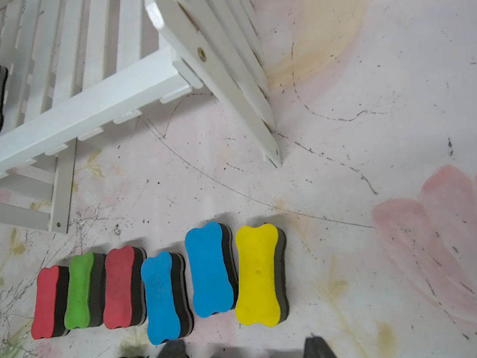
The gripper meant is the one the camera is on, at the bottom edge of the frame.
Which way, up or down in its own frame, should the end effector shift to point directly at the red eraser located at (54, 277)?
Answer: down
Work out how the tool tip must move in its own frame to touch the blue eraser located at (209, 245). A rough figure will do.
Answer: 3 centimetres left, 7 centimetres down, 14 centimetres forward
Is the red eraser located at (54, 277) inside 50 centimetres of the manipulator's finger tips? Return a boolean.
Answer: true
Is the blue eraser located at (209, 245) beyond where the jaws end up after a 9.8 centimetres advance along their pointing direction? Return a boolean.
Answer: true
